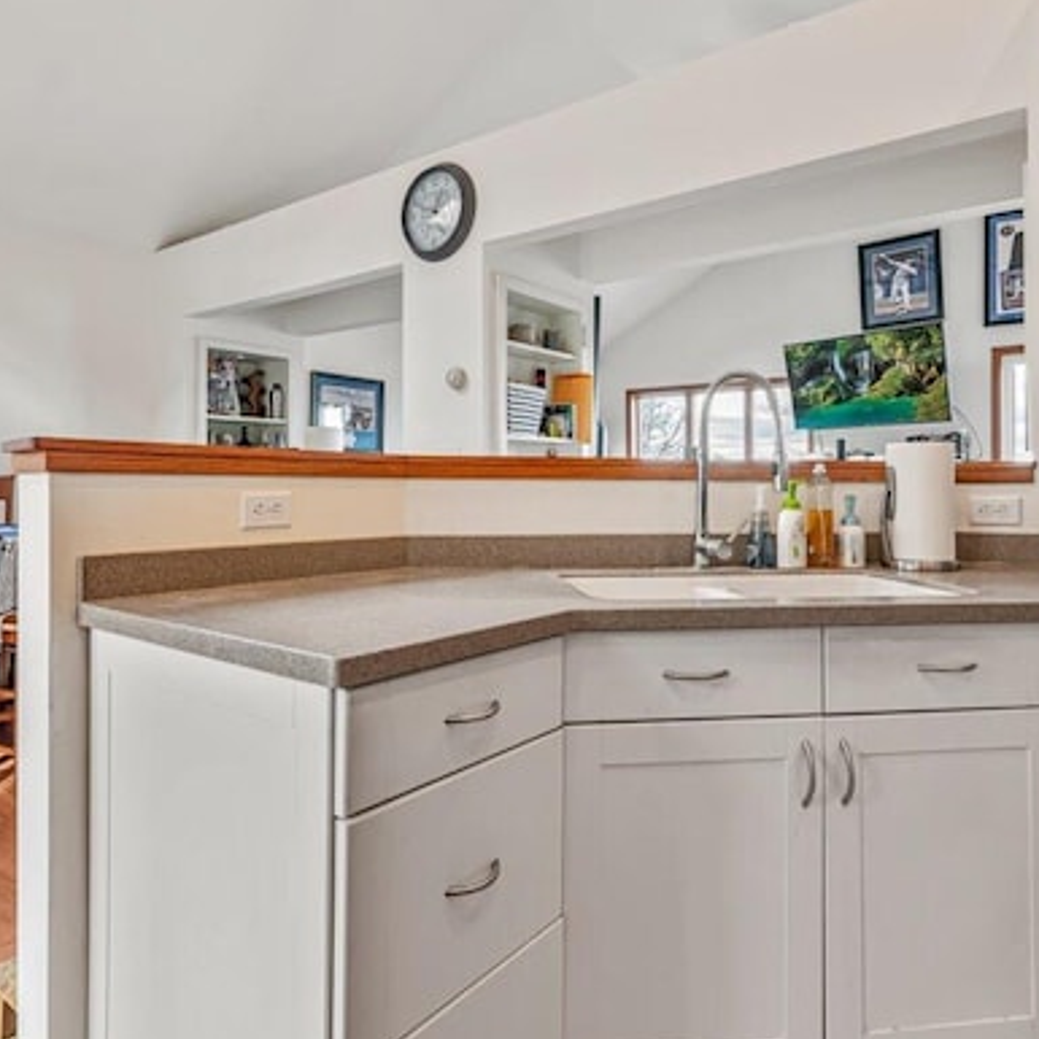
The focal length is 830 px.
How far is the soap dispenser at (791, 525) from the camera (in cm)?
182.2
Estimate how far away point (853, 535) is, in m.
1.872
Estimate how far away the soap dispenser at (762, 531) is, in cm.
187.0
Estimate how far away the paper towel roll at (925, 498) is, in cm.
180.3
